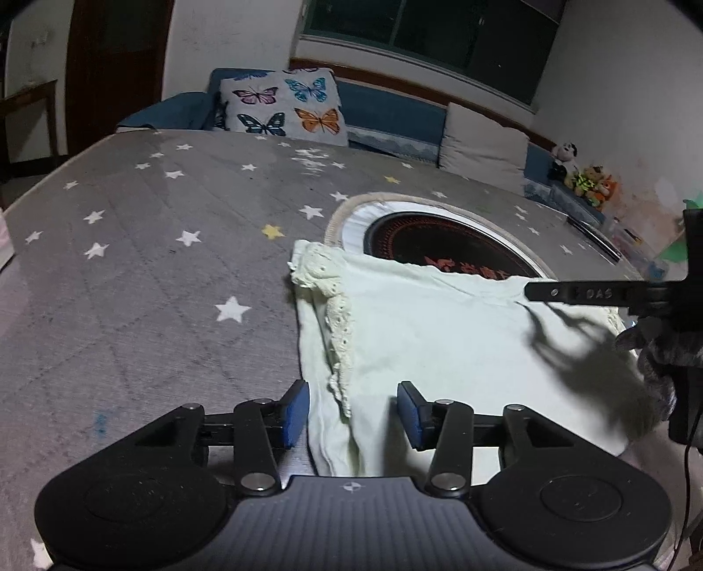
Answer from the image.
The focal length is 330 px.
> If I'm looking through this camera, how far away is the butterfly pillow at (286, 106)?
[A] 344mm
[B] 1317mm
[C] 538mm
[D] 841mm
B
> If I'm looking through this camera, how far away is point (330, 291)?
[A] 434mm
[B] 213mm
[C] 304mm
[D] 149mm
B
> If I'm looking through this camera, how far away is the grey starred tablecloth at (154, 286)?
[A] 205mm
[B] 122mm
A
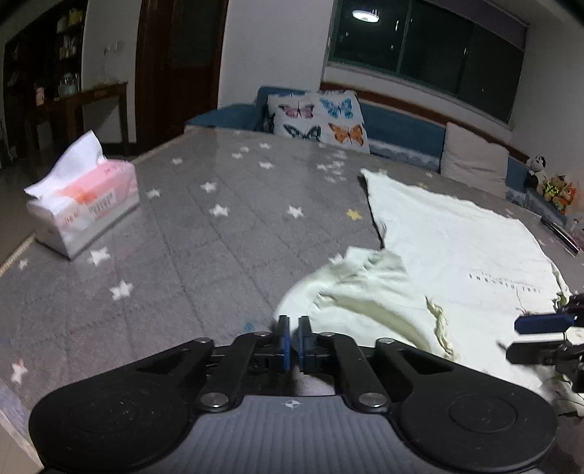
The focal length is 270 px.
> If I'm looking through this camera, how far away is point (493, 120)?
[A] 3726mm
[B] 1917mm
B
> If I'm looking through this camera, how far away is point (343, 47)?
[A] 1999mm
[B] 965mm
A
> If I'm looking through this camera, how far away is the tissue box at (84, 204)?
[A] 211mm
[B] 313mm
A
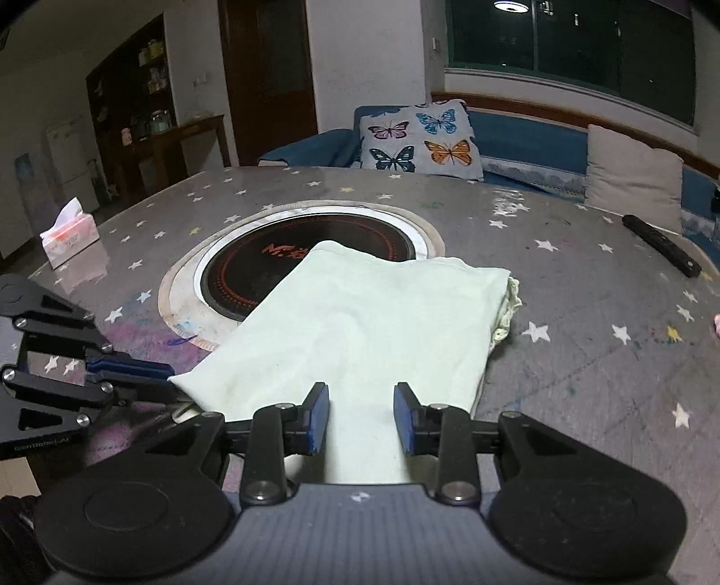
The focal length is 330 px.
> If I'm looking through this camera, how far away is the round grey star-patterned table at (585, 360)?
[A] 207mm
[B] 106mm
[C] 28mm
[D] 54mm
A
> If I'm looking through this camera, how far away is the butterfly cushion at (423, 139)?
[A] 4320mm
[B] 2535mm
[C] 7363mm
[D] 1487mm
D
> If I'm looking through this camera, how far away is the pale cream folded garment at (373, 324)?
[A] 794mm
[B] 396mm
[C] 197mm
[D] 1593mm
C
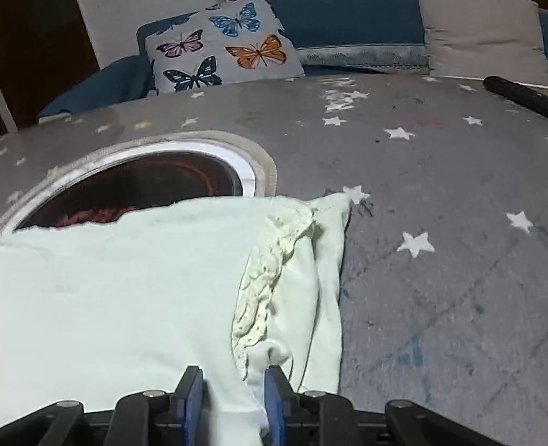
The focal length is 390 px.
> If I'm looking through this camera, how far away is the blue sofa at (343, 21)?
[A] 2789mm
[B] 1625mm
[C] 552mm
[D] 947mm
B
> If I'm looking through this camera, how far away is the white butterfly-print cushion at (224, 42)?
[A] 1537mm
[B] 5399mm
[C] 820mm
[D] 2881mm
A
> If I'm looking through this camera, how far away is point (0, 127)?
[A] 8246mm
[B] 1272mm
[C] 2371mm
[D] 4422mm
C
